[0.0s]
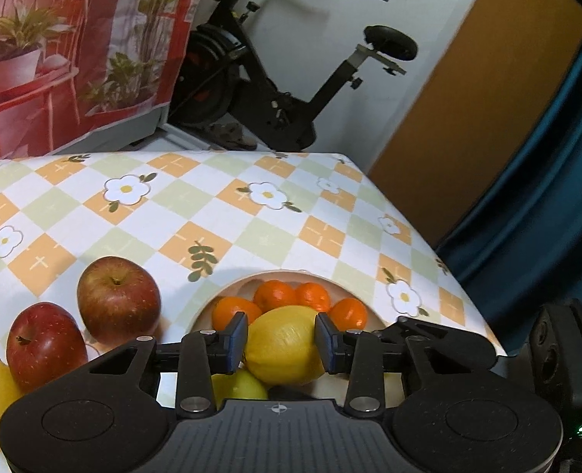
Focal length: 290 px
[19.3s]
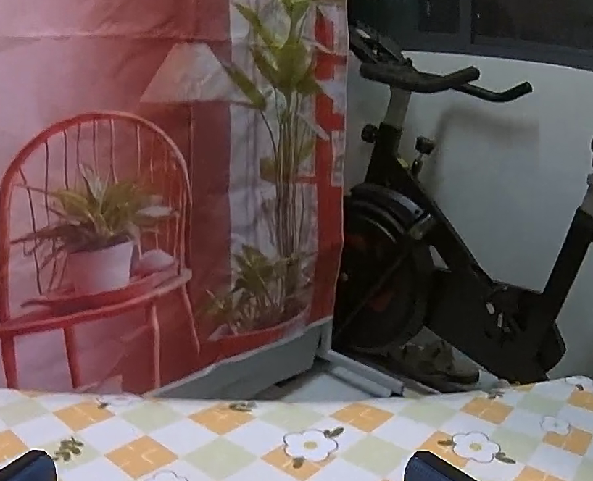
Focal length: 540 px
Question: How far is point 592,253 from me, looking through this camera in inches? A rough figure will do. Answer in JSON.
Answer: {"answer_in": 54}

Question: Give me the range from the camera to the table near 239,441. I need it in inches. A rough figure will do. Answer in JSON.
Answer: {"answer_in": 21}

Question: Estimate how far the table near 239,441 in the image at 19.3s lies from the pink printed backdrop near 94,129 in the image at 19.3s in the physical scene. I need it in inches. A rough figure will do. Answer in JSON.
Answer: {"answer_in": 24}

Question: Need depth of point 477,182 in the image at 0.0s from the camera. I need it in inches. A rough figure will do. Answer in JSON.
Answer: {"answer_in": 27}

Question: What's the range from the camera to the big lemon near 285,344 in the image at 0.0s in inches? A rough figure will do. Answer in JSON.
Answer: {"answer_in": 6}

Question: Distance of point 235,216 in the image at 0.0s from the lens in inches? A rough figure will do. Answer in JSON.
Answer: {"answer_in": 13}

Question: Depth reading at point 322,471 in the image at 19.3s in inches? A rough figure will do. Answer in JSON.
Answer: {"answer_in": 19}

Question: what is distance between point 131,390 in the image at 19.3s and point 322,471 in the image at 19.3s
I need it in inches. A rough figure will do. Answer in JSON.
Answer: {"answer_in": 27}

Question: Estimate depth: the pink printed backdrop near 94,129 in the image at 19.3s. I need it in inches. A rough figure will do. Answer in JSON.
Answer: {"answer_in": 35}

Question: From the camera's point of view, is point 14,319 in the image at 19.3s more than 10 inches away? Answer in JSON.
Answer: {"answer": true}

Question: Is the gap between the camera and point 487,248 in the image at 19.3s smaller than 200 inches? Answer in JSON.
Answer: {"answer": true}

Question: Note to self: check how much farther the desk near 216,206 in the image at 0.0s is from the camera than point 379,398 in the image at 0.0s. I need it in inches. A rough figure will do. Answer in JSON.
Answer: {"answer_in": 10}

